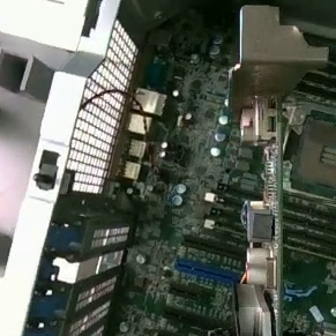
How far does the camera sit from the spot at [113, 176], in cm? 36.3
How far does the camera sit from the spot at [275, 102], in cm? 14.2
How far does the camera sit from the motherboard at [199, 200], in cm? 37.3
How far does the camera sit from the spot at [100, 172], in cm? 33.3
